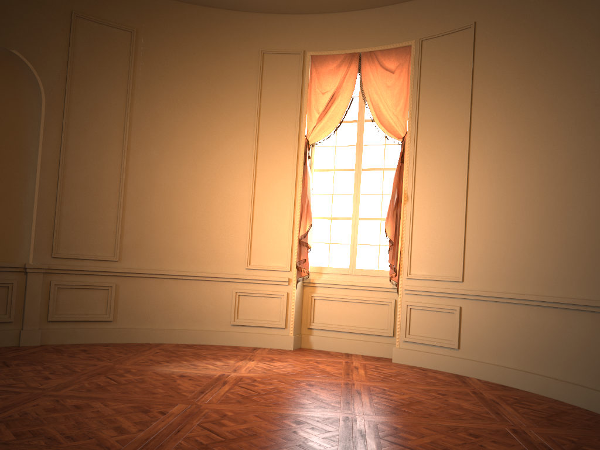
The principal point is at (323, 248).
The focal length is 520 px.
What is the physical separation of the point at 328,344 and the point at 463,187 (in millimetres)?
2537

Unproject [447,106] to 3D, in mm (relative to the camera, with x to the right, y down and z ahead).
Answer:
(1376, -1585, 5796)

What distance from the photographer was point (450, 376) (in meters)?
5.30

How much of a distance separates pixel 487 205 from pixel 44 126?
4.88m

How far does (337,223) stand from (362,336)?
1451 millimetres

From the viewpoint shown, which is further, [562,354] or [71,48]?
[71,48]

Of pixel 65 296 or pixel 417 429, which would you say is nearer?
pixel 417 429

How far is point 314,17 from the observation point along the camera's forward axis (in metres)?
6.62

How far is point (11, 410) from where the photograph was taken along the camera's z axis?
3.27 meters

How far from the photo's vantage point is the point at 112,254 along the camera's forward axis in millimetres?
6156

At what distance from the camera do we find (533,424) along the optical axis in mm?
3675

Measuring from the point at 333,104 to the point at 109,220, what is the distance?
3.05m

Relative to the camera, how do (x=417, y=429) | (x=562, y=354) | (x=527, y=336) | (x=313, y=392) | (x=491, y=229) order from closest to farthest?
1. (x=417, y=429)
2. (x=313, y=392)
3. (x=562, y=354)
4. (x=527, y=336)
5. (x=491, y=229)

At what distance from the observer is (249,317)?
6.52 m

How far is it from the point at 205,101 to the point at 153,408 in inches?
168

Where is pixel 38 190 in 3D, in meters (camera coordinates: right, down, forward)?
(-3.14, -0.65, 5.72)

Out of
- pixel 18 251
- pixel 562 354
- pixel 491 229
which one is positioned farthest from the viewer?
pixel 18 251

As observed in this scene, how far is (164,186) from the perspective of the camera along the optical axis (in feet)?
21.0

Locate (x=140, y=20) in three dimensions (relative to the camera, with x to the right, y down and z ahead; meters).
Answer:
(-2.23, -2.78, 6.33)

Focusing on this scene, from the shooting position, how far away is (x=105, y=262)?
20.1ft

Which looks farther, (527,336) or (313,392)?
(527,336)

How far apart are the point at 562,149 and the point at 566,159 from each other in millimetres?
101

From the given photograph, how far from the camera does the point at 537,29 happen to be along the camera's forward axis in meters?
5.04
